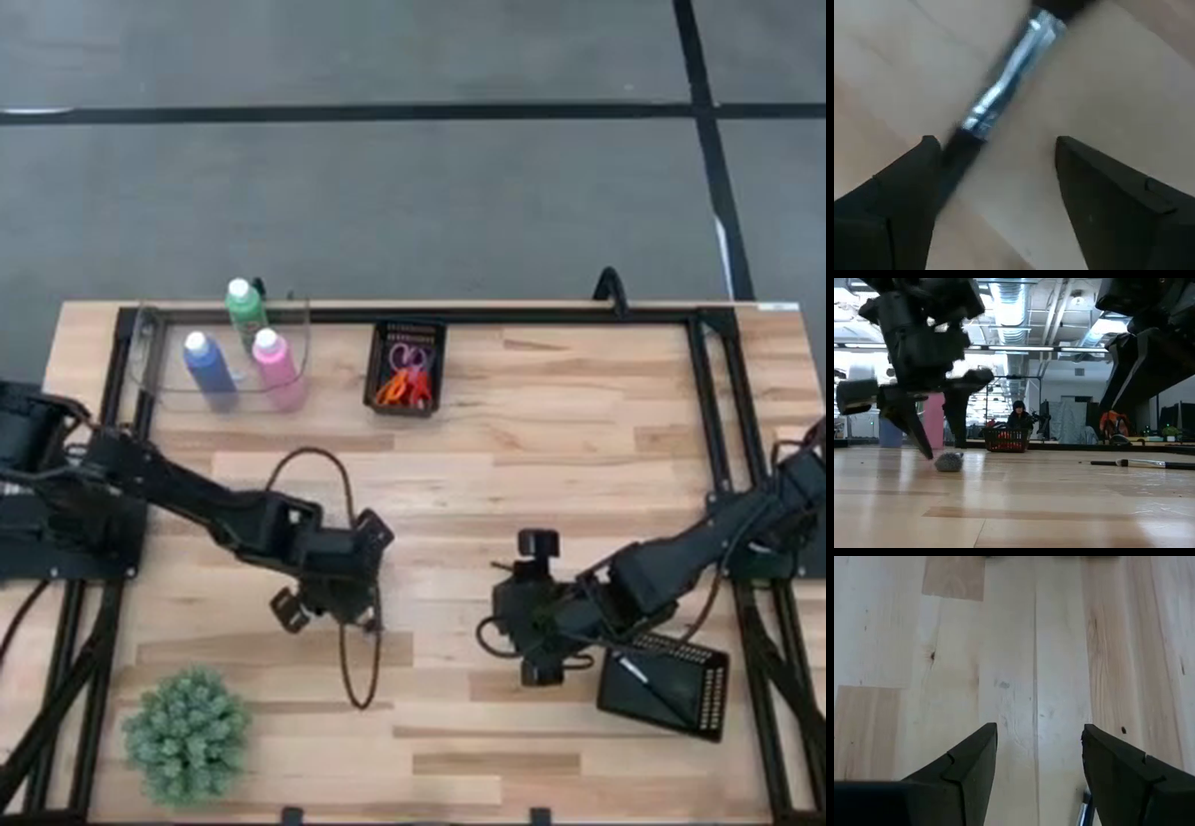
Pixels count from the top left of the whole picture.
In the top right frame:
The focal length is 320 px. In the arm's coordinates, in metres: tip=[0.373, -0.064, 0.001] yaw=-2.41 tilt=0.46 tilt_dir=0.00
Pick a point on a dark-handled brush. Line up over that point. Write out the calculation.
Dark-handled brush: pixel (1009, 77)
Where the gripper would land: (1011, 143)
Offset right in the picture: about 0.000 m
Offset up in the picture: about 0.025 m
Picture right, in the arm's axes = (cos(yaw), sin(yaw)) = (cos(-2.41), sin(-2.41)) = (-0.744, -0.668)
Picture up, in the arm's axes = (-sin(yaw), cos(yaw)) = (0.668, -0.744)
Move = offset right * picture right + offset up * picture up = 0.000 * (-0.744, -0.668) + 0.025 * (0.668, -0.744) = (0.017, -0.019) m
New position = tip + move = (0.373, -0.064) + (0.017, -0.019) = (0.390, -0.083) m
Length of the move = sqrt(0.017^2 + (-0.019)^2) = 0.025 m
Already lined up (within 0.02 m)? 0.025 >= 0.02, so no
